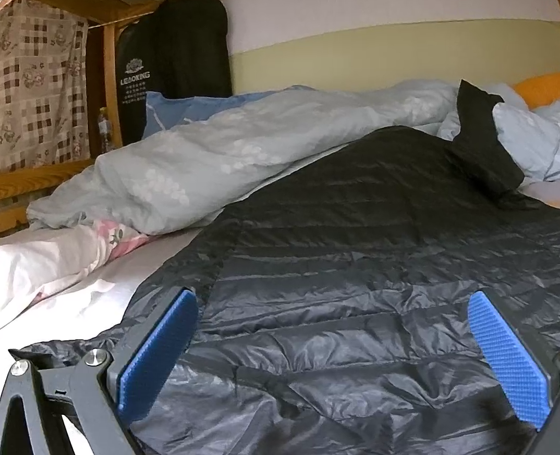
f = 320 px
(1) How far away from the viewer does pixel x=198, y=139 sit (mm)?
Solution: It's roughly 761 mm from the lens.
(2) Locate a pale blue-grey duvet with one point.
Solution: x=207, y=161
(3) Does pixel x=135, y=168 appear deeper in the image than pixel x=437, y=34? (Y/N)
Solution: N.
